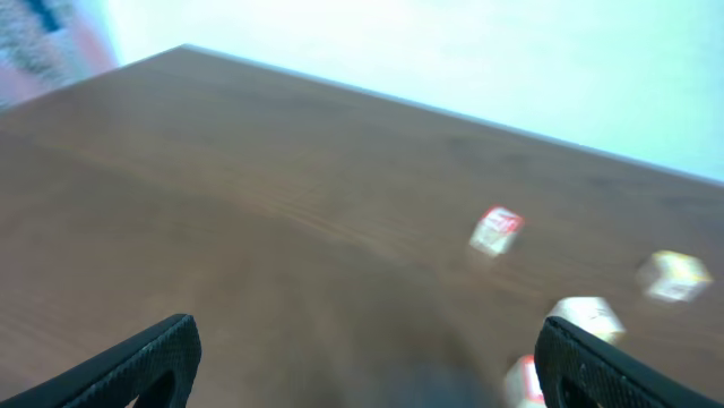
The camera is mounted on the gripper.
Question: Project the fingertip-to-white block @ 674,277 vector onto the approach axis: how long is it? A rough figure will do. Don't use digits.
Answer: nineteen centimetres

Question: Lateral offset, tool tip to the white block @ 674,277? A rough figure will do. Don't use digits.
Answer: right twenty-eight centimetres

